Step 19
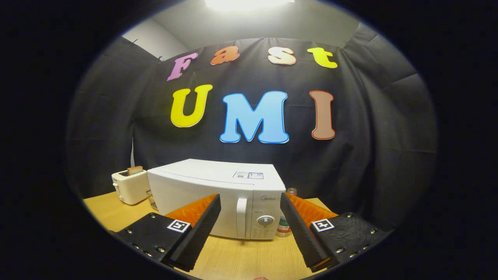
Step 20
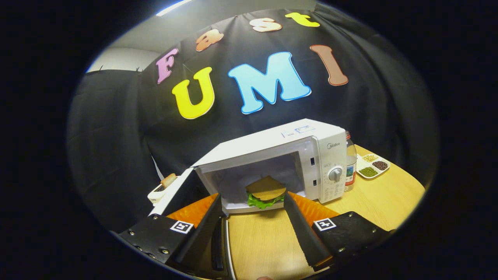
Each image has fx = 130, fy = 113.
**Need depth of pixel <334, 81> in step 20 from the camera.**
~17.9 inches.

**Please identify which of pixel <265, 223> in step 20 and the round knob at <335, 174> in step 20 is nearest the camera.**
The round knob at <335, 174> in step 20.

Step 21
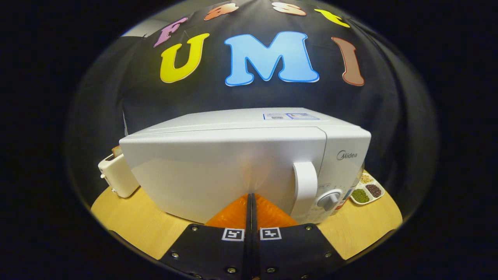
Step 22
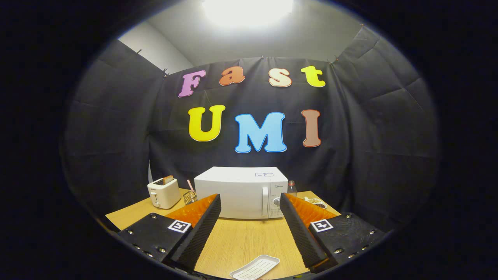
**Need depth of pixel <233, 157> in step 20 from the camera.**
~10.1 inches.

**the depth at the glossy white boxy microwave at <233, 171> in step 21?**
~4.9 inches.

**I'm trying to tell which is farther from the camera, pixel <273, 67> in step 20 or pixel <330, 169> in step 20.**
Pixel <273, 67> in step 20.

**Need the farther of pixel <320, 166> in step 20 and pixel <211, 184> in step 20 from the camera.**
Pixel <211, 184> in step 20.

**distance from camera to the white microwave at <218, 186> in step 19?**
~9.8 inches.

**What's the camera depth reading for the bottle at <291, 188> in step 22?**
~20.0 inches.

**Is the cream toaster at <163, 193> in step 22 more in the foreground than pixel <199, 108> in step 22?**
Yes.

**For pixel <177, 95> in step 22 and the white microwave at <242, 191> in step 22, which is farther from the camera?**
Pixel <177, 95> in step 22.

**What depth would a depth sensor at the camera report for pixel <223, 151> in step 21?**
~4.5 inches.

